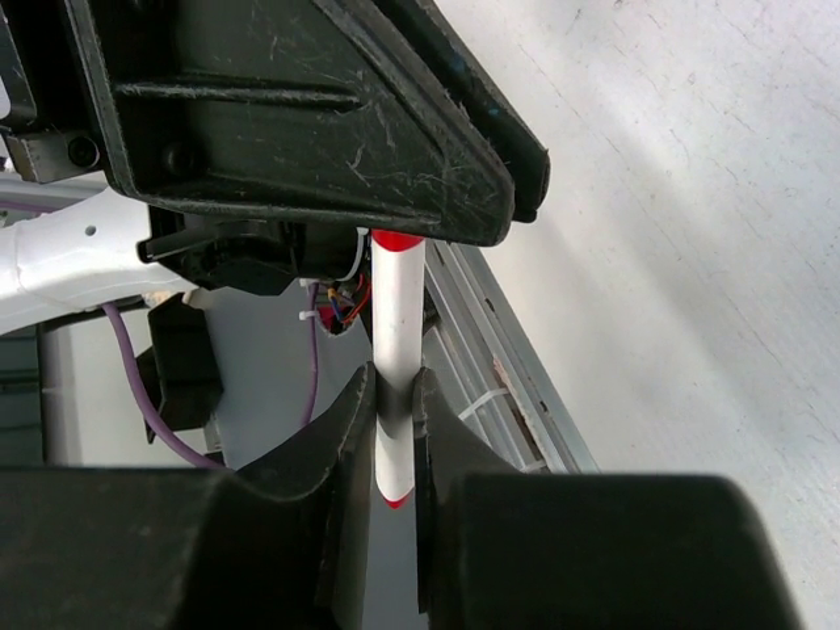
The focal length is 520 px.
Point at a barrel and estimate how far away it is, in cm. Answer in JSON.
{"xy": [395, 315], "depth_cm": 12.6}
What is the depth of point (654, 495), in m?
0.034
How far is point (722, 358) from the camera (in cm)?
19.9
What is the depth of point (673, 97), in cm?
21.0
